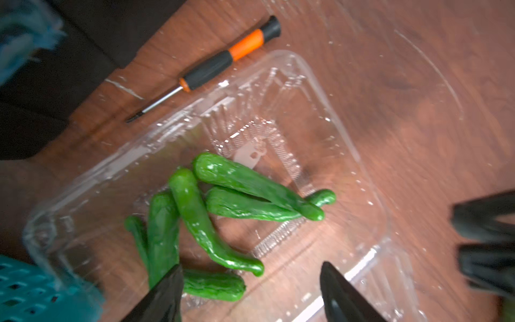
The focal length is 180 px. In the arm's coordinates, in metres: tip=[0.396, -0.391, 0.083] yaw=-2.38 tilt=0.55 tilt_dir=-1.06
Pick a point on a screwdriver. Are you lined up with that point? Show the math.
Screwdriver: pixel (210, 68)
Spot straight below the gripper: (244, 230)
Offset right in the image ~ -0.028 m
Offset up in the image ~ 0.125 m
Image right, in the arm's axes = (cos(yaw), sin(yaw)) = (cos(-2.38), sin(-2.38)) = (-0.724, -0.690)
Image up, in the arm's axes = (-sin(yaw), cos(yaw)) = (0.690, -0.724)
Move = offset right * image right + offset up * image up = -0.028 * (-0.724, -0.690) + 0.125 * (0.690, -0.724) = (0.107, -0.071) m
Goal = tip + move = (0.396, -0.391) + (0.107, -0.071) = (0.503, -0.462) m
Length of the move = sqrt(0.107**2 + (-0.071)**2) = 0.128 m
Lined up (within 0.02 m)? 0.128 >= 0.02, so no
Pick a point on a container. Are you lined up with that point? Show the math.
Container: pixel (265, 120)
Spot straight below the gripper: (244, 230)
Offset right in the image ~ 0.019 m
Offset up in the image ~ 0.091 m
Image right, in the arm's axes = (cos(yaw), sin(yaw)) = (cos(-2.38), sin(-2.38)) = (-0.724, -0.690)
Image up, in the arm's axes = (-sin(yaw), cos(yaw)) = (0.690, -0.724)
Move = offset right * image right + offset up * image up = 0.019 * (-0.724, -0.690) + 0.091 * (0.690, -0.724) = (0.049, -0.079) m
Goal = tip + move = (0.396, -0.391) + (0.049, -0.079) = (0.445, -0.470) m
Length of the move = sqrt(0.049**2 + (-0.079)**2) = 0.093 m
Lined up (within 0.02 m)? 0.093 >= 0.02, so no
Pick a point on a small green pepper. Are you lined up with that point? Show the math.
Small green pepper: pixel (222, 254)
Spot straight below the gripper: (244, 230)
Offset right in the image ~ -0.017 m
Offset up in the image ~ -0.010 m
Image right, in the arm's axes = (cos(yaw), sin(yaw)) = (cos(-2.38), sin(-2.38)) = (-0.724, -0.690)
Image up, in the arm's axes = (-sin(yaw), cos(yaw)) = (0.690, -0.724)
Move = offset right * image right + offset up * image up = -0.017 * (-0.724, -0.690) + (-0.010) * (0.690, -0.724) = (0.005, 0.019) m
Goal = tip + move = (0.396, -0.391) + (0.005, 0.019) = (0.401, -0.372) m
Length of the move = sqrt(0.005**2 + 0.019**2) = 0.01965 m
Lined up (within 0.02 m)? 0.01965 < 0.02, so yes
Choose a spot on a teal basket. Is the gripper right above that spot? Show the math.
Teal basket: pixel (67, 307)
Spot straight below the gripper: (244, 230)
Offset right in the image ~ -0.118 m
Offset up in the image ~ -0.035 m
Image right, in the arm's axes = (cos(yaw), sin(yaw)) = (cos(-2.38), sin(-2.38)) = (-0.724, -0.690)
Image up, in the arm's axes = (-sin(yaw), cos(yaw)) = (0.690, -0.724)
Move = offset right * image right + offset up * image up = -0.118 * (-0.724, -0.690) + (-0.035) * (0.690, -0.724) = (0.061, 0.107) m
Goal = tip + move = (0.396, -0.391) + (0.061, 0.107) = (0.457, -0.284) m
Length of the move = sqrt(0.061**2 + 0.107**2) = 0.123 m
Lined up (within 0.02 m)? 0.123 >= 0.02, so no
